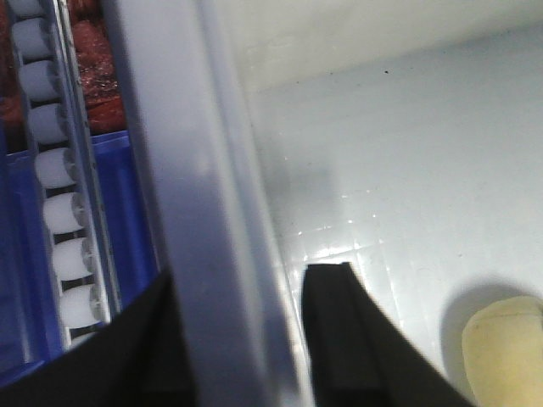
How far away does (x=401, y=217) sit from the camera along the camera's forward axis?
0.961 ft

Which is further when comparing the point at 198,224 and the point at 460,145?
the point at 460,145

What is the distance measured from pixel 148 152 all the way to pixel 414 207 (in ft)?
0.838

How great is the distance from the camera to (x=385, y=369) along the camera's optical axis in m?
0.074

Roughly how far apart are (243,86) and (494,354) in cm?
21.6

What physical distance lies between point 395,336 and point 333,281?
0.021m

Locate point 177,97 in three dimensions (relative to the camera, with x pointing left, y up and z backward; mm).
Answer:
(15, 16, -74)

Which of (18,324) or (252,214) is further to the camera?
(18,324)

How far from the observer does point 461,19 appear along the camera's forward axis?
0.254 m

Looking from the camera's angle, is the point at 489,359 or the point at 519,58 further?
the point at 519,58

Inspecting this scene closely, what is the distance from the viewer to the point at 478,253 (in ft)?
0.972

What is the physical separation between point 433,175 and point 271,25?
170 millimetres

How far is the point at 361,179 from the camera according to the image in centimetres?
28.9

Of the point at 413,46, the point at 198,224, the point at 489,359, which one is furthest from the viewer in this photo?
the point at 413,46

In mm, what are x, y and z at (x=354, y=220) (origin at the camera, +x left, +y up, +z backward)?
(-65, -24, -290)

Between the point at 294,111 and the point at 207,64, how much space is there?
8.60 inches

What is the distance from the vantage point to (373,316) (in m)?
0.091

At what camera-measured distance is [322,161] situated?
28.9 centimetres

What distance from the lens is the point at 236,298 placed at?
0.074 meters

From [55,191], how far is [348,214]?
22.5 cm

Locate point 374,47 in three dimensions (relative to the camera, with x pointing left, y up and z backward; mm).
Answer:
(-72, 88, -263)

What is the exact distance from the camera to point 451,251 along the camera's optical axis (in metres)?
0.300

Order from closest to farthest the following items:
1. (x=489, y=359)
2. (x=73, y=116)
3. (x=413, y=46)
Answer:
(x=489, y=359) < (x=413, y=46) < (x=73, y=116)
